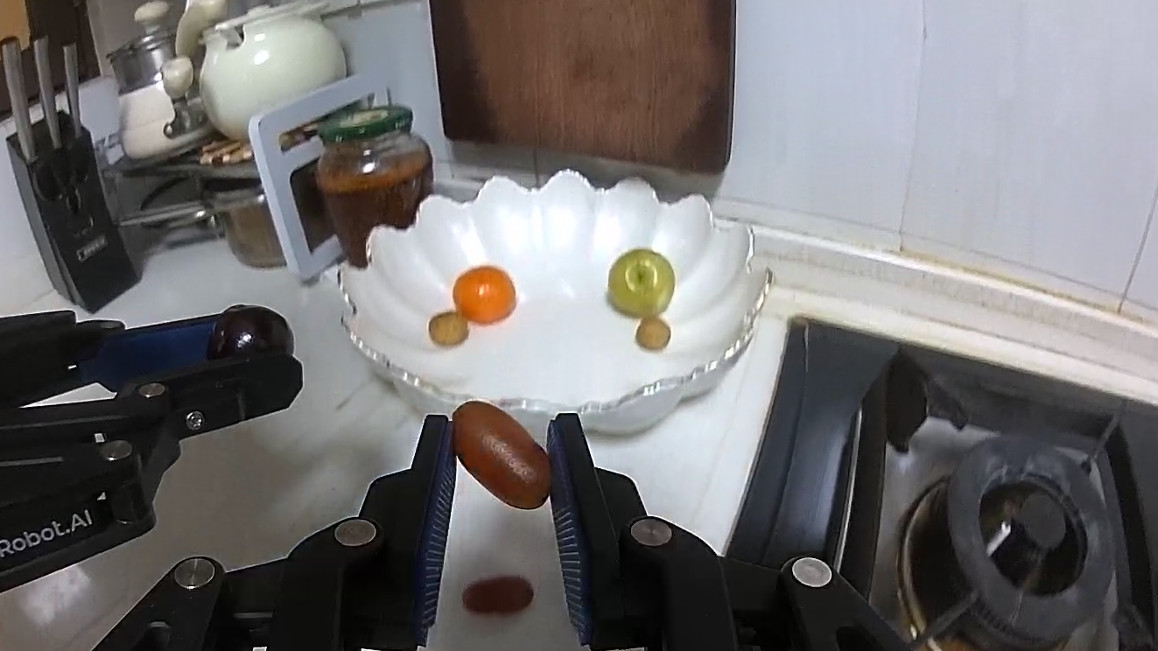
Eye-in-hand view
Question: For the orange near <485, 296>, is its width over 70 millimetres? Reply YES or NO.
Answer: NO

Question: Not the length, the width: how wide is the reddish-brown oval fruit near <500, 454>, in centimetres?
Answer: I'd say 1.5 centimetres.

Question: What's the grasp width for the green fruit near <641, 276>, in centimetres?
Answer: It's about 4.6 centimetres across.

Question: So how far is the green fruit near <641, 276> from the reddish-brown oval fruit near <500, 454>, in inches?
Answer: About 10.6 inches, straight-line.

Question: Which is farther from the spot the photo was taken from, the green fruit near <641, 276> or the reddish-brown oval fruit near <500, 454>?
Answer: It's the green fruit.

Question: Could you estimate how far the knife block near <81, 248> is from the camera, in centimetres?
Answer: About 47.7 centimetres from the camera.

